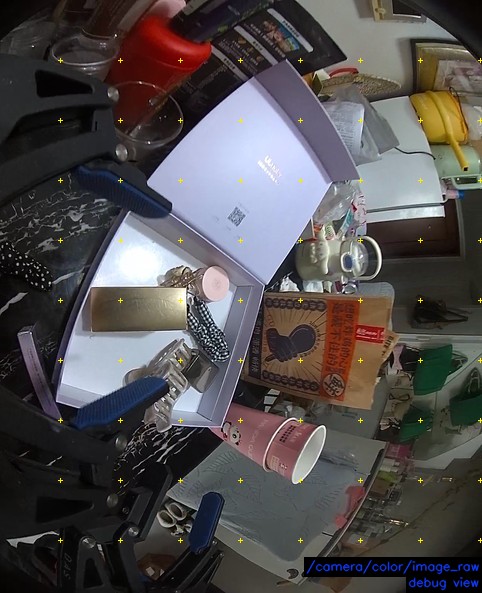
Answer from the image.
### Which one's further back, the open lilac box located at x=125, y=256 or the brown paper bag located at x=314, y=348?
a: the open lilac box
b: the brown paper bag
b

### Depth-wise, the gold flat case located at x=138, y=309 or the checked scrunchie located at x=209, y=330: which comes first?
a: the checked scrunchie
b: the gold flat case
b

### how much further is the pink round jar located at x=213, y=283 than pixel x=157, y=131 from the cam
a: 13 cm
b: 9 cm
a

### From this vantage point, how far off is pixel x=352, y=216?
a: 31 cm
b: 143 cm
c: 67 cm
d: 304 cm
c

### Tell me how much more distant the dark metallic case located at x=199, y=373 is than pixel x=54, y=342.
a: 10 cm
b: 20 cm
a

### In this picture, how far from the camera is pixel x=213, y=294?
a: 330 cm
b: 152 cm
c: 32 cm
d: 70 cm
c

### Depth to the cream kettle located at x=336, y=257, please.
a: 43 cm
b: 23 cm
a

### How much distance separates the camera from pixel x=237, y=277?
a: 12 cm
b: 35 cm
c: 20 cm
b

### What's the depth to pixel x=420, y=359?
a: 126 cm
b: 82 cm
a

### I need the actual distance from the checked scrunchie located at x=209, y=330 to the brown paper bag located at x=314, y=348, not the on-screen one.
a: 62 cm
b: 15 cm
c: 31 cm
b

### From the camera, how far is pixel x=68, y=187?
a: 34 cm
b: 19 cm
b

